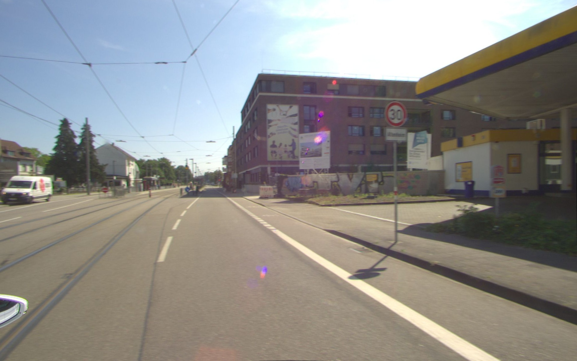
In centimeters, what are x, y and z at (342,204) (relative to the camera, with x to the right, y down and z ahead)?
(321, 107, 1760)

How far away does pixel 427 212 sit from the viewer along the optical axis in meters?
13.4

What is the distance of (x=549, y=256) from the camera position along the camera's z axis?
228 inches

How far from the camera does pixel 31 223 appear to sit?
12475 millimetres

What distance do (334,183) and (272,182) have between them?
503 inches

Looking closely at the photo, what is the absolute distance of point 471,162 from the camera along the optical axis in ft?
58.7

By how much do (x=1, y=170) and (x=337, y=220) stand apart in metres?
41.8

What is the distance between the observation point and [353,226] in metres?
10.6

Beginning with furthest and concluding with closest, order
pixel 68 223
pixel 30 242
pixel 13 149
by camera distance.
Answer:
pixel 13 149
pixel 68 223
pixel 30 242

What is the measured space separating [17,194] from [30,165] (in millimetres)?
63915

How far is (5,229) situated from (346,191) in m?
20.8

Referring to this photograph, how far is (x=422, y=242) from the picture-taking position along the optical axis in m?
7.35

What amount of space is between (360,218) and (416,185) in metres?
10.9

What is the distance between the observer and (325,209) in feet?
54.4

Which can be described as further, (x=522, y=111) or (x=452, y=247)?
(x=522, y=111)

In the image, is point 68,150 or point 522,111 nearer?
point 522,111

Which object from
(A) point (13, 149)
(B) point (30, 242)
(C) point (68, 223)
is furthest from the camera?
(A) point (13, 149)

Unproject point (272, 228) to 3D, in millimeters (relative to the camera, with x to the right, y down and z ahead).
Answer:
(-579, 1456, 10643)

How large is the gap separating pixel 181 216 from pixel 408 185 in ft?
52.9

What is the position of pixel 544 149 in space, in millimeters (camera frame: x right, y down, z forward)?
(14119, -1941, 16295)

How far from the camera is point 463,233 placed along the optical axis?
8084 mm

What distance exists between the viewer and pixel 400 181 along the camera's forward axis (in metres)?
22.3

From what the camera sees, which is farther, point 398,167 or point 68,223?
point 398,167
